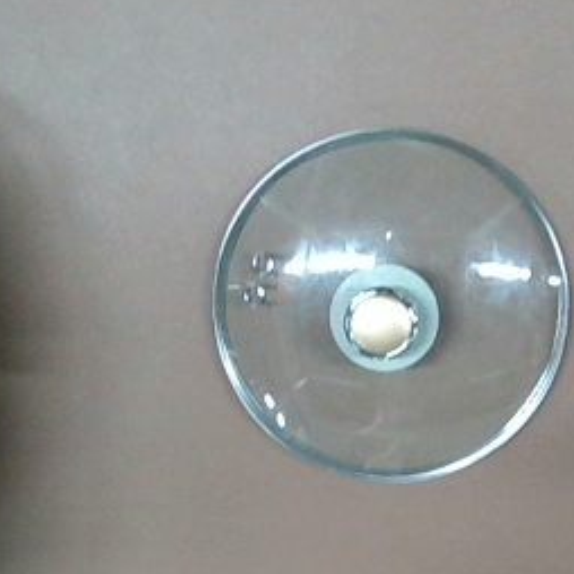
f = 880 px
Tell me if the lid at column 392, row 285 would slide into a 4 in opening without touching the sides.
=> no
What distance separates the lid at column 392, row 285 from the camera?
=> approximately 21.6 in
